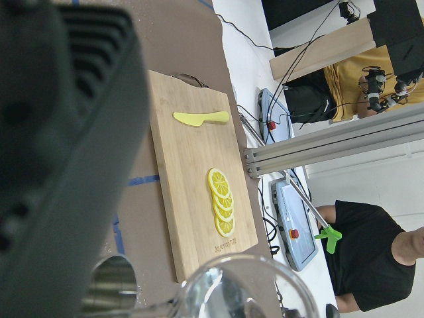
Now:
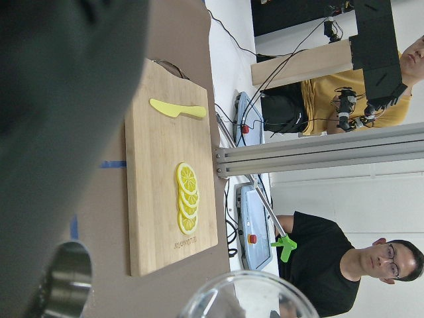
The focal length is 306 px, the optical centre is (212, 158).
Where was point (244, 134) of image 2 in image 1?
[272, 130]
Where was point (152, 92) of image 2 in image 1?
[174, 106]
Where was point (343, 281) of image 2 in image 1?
[397, 267]
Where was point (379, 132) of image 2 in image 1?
[409, 110]
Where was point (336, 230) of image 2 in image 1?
[383, 214]
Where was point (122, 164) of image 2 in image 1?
[156, 178]
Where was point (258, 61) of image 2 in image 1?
[276, 55]
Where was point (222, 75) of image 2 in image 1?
[242, 76]
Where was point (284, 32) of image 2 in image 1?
[300, 20]
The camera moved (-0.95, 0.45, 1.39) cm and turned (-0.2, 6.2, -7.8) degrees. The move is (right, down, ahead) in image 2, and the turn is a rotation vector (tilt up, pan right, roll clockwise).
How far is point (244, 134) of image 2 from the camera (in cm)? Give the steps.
Match in image 1: (272, 130)
Lens distortion: small
Without the rotation = (272, 130) rotated by (0.2, -6.2, 7.8) degrees = (242, 135)
Shift in x = 242 - 244 = -2 px, too small to triangulate
Estimated depth: about 107.6 cm
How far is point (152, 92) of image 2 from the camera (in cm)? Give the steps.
Match in image 1: (174, 106)
Lens distortion: small
Without the rotation = (174, 106) rotated by (0.2, -6.2, 7.8) degrees = (148, 97)
Shift in y = 97 - 92 = 5 px, too small to triangulate
Estimated depth: about 49.1 cm
